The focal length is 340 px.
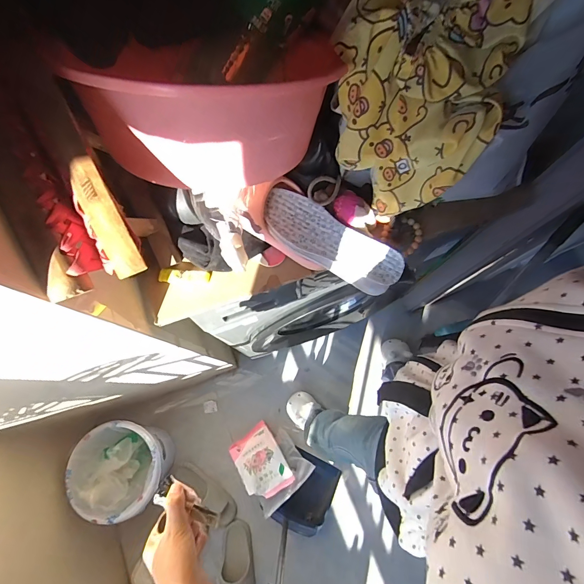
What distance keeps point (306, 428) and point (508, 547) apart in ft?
3.585

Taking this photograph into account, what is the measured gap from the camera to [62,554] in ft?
3.377

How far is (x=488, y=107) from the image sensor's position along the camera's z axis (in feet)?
1.295

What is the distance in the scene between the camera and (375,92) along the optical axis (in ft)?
1.312

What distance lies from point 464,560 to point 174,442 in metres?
1.261

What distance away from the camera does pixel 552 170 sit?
1.874 ft

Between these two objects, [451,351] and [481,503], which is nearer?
[481,503]

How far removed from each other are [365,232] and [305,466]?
0.921 m

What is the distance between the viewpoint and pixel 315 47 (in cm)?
48.0

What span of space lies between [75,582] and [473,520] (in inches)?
53.67

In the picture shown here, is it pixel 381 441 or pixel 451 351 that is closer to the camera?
pixel 451 351

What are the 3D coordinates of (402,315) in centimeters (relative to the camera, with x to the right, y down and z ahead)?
(44.2, 9.3, 136.6)

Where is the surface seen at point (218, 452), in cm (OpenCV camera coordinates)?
(-27.0, 58.8, 124.3)

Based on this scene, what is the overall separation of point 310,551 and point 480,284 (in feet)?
3.603

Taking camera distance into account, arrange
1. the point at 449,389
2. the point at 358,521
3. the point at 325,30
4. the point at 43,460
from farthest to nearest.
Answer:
the point at 358,521 → the point at 43,460 → the point at 325,30 → the point at 449,389

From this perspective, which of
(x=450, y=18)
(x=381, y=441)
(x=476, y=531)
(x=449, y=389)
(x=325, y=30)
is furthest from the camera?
(x=381, y=441)

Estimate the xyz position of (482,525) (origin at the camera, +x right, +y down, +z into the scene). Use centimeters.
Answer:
(10.5, 12.8, 18.7)

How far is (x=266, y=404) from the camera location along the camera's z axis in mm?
1305

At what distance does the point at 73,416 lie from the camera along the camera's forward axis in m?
1.090

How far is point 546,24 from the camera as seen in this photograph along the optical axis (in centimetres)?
38.5

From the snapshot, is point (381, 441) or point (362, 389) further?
point (362, 389)

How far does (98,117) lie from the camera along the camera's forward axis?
38.9 centimetres

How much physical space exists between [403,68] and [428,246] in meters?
0.414
